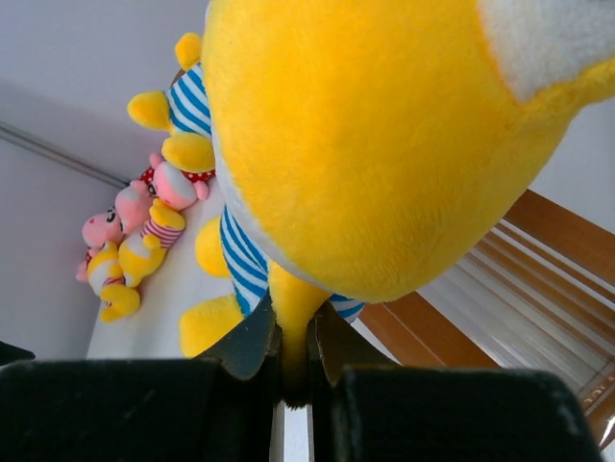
Q1. Work out how far the point at (195, 66) is from the camera's viewpoint. No need to be exact.
A1. 0.31m

Q2. Give the depth of the point at (408, 233) relative to the camera. No need to be exact.
A2. 0.08m

Q3. distance from the point at (158, 328) to the point at (355, 178)? No need to be exact.
A3. 0.82m

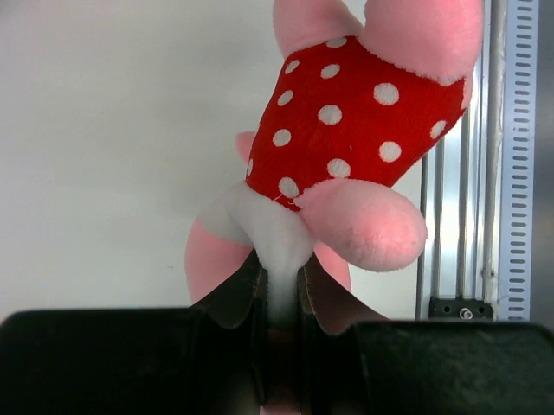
Q4. Work out how far the point at (516, 83) is from the camera's viewpoint. No need to be exact.
A4. 0.39m

Q5. Give the depth of the point at (39, 130) relative to the camera. No need to be exact.
A5. 0.36m

Q6. distance from the point at (363, 354) to the point at (521, 236)? No need to be exact.
A6. 0.44m

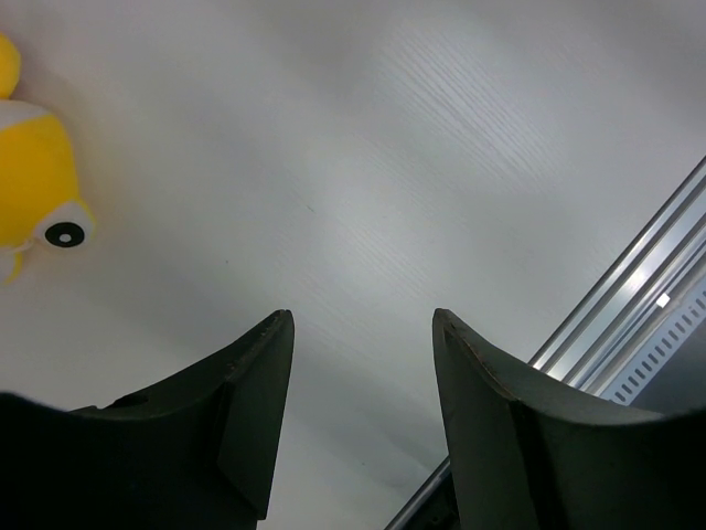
Q7. Work out how far the point at (131, 188) is from the camera's viewpoint. No need to be exact.
A7. 0.35m

Q8. Give the depth of the point at (331, 137) relative to the camera. No need to be exact.
A8. 0.37m

Q9. distance from the point at (484, 454) to the point at (331, 137)? No need to be exact.
A9. 0.32m

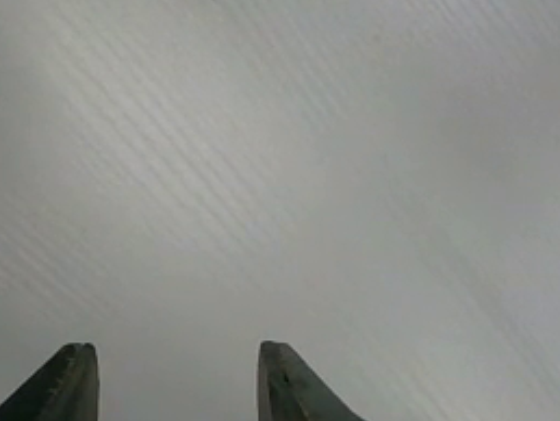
Q10. Work out how far the point at (133, 72) is from the camera's viewpoint. No need to be exact.
A10. 0.30m

Q11. Give the depth of the point at (1, 276) relative to the camera. No need to be exact.
A11. 0.30m

Q12. distance from the point at (248, 250) to the point at (74, 411)? No need to be exact.
A12. 0.22m

